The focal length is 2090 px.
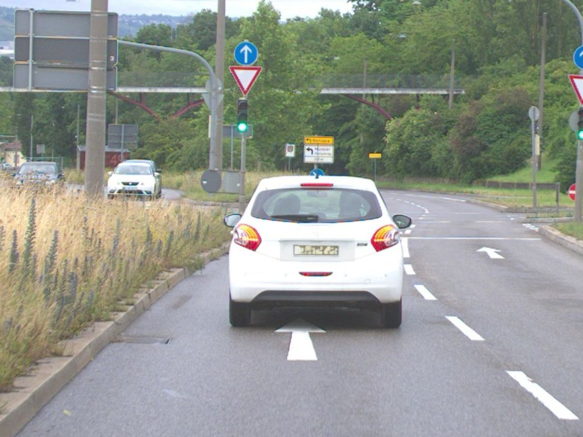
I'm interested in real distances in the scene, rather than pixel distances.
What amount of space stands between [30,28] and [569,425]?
2962cm

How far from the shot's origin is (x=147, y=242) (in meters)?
26.1

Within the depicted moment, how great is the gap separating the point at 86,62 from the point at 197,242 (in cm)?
1216

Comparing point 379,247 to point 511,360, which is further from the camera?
point 379,247

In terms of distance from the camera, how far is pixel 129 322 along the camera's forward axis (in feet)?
60.8

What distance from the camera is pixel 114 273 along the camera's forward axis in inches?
809

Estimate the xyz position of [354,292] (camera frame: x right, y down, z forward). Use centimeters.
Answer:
(57, 67, 1900)

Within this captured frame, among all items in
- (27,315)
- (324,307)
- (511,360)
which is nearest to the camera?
(27,315)

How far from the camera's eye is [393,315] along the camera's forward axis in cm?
2140

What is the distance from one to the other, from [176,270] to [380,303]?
764 cm

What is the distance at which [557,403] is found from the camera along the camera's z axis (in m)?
13.7

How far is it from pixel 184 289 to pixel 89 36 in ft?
54.3

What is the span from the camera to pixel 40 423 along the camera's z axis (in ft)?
40.2

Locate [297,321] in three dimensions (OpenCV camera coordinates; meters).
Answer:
(0.06, 0.99, 20.20)

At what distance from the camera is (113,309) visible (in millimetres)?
18981

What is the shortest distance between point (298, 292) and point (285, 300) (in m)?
0.14

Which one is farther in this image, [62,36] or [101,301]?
[62,36]

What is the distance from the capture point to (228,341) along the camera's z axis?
59.2ft

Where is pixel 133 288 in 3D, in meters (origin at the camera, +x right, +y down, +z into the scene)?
(-1.60, 0.71, 21.26)

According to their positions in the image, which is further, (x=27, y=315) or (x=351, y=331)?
(x=351, y=331)

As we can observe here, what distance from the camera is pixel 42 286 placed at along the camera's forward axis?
54.3 ft

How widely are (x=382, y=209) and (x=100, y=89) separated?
22321 mm

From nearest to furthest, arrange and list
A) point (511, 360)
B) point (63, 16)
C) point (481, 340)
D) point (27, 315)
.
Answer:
1. point (27, 315)
2. point (511, 360)
3. point (481, 340)
4. point (63, 16)
